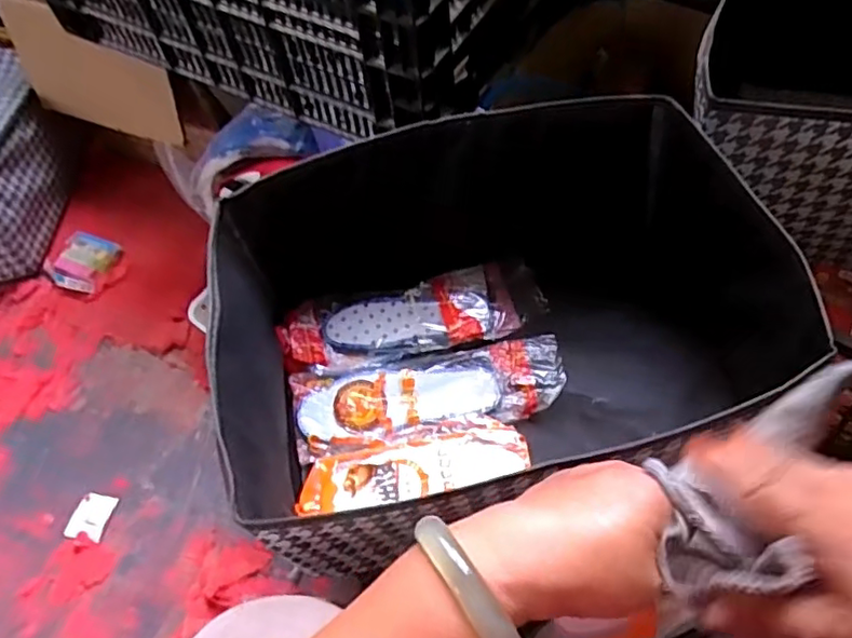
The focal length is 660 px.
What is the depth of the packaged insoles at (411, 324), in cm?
66.6
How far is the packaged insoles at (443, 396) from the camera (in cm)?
62.5
